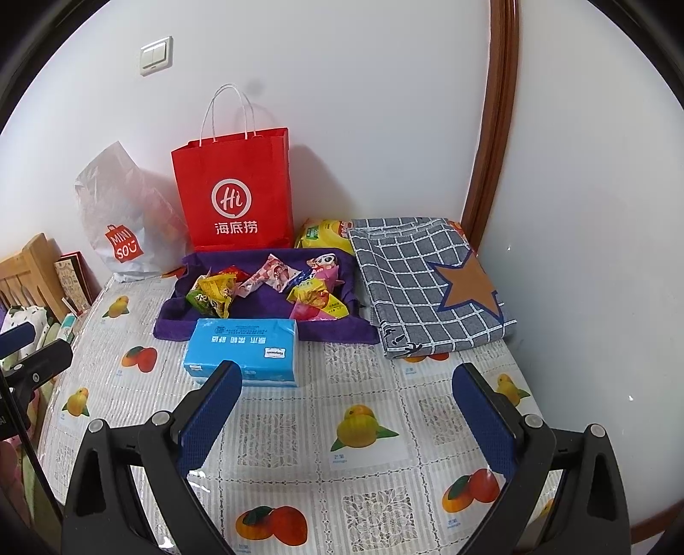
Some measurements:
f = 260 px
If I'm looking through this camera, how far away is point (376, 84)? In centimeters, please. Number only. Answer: 43.5
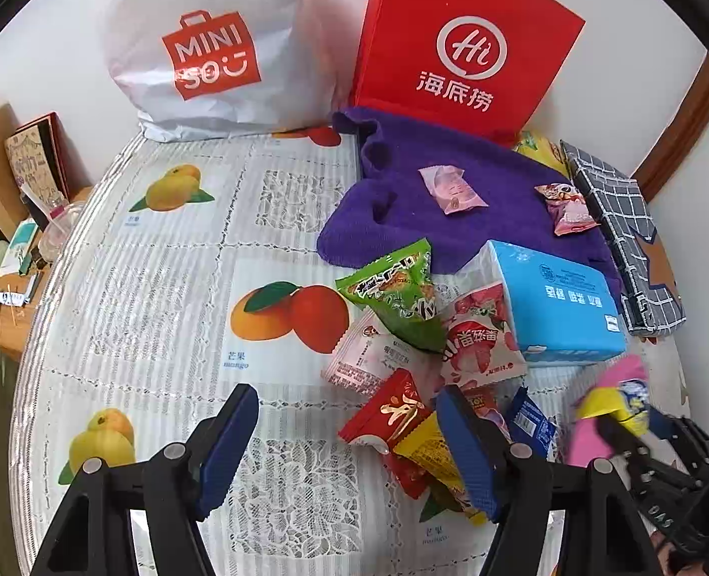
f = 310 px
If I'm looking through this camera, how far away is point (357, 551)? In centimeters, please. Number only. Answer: 13.4
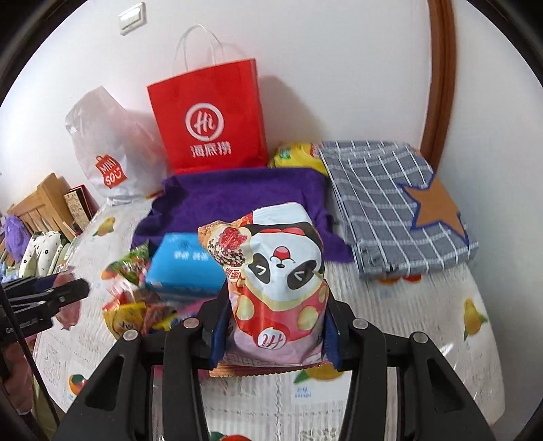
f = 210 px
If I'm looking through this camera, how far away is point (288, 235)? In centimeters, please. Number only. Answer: 8.9
